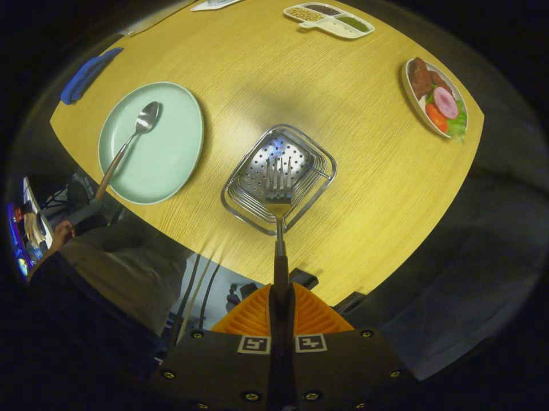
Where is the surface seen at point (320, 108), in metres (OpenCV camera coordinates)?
(0.064, -0.161, 0.231)

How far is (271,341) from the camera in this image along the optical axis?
0.063m

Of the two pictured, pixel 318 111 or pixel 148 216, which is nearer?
pixel 318 111

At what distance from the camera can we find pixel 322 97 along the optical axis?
225 millimetres

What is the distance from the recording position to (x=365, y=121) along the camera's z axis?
0.778ft

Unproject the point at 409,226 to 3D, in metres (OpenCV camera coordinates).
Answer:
(0.267, 0.045, 0.300)

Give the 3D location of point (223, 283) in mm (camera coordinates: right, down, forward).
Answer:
(-371, 630, 1192)

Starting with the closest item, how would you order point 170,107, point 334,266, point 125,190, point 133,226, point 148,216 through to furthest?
point 170,107
point 125,190
point 148,216
point 334,266
point 133,226

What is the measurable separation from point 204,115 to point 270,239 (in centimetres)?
24.2

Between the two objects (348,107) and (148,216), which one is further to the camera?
(148,216)

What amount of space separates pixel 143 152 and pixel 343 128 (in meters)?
0.307

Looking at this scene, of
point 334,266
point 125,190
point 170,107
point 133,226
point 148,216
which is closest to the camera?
point 170,107

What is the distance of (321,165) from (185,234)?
25.2 cm

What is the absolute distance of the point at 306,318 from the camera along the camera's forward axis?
0.281 ft

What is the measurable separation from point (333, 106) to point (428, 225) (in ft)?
1.097

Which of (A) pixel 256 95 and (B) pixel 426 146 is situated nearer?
(A) pixel 256 95

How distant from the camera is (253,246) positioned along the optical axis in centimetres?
30.1

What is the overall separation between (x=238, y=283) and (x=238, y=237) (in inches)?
42.57

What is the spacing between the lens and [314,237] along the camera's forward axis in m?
0.298

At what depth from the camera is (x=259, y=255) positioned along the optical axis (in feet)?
1.008

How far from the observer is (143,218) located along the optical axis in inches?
10.78

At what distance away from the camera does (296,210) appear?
284mm

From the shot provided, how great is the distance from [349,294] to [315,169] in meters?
0.327
